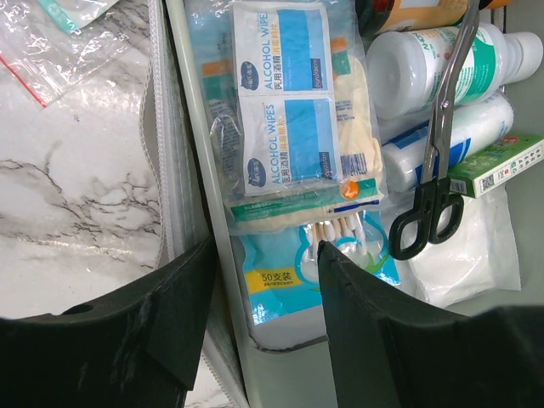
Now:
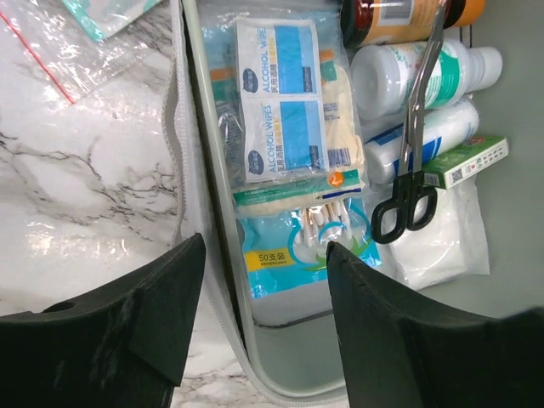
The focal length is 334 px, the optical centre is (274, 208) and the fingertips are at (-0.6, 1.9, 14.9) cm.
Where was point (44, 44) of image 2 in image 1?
[6, 38]
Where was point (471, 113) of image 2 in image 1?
[505, 110]
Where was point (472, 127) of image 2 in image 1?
[505, 126]
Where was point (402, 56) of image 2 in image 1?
[428, 44]
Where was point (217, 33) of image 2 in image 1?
[210, 20]
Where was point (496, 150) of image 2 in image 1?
[533, 153]
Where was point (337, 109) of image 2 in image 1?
[351, 107]
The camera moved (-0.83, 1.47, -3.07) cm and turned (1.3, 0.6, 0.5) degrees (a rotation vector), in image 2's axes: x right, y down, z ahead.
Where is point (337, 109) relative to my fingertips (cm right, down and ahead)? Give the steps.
Match in image 1: (351, 107)
Lens distortion: small
Corrected for the turn = (351, 107) rotated by (-1.3, -0.6, -0.5) degrees = (346, 115)
Parallax in x = 346 - 337 = 9 px, too small to triangulate
Depth by eye ≈ 19.5 cm
Right of the camera = (x - centre x) × depth / focal length = (337 - 274) × 19.5 / 334 = 3.7 cm
Down from the camera = (y - centre y) × depth / focal length = (109 - 208) × 19.5 / 334 = -5.8 cm
Offset = (right, down, depth) - fingertips = (3.7, -5.8, 19.5) - (-0.6, 1.9, 14.9) = (4.3, -7.7, 4.6) cm
Between the fingers? no
